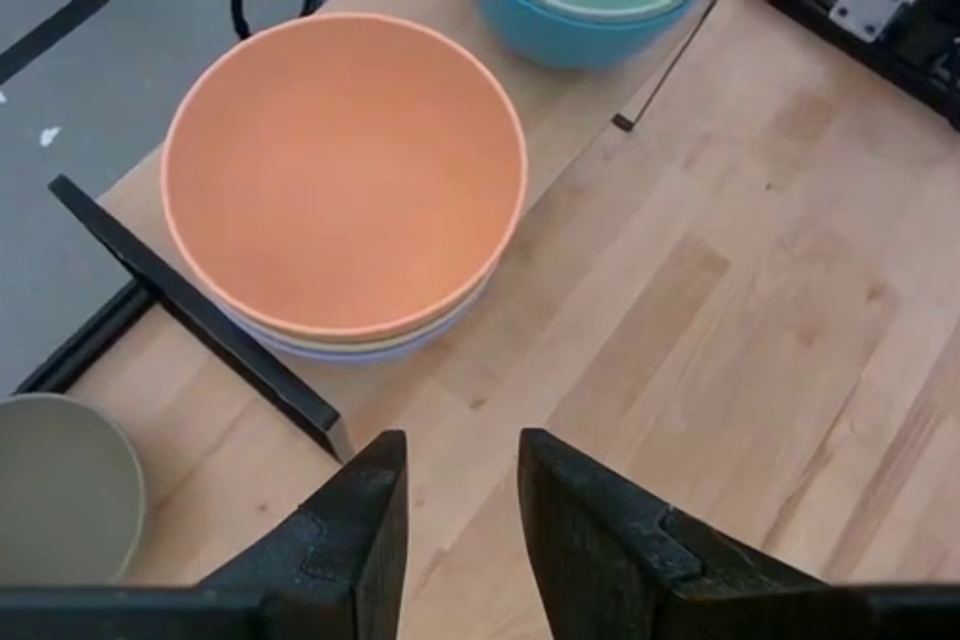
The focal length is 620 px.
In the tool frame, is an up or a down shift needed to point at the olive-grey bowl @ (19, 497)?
down
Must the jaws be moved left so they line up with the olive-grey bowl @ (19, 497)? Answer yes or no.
yes
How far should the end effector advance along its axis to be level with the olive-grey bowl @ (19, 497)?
about 10.4 in
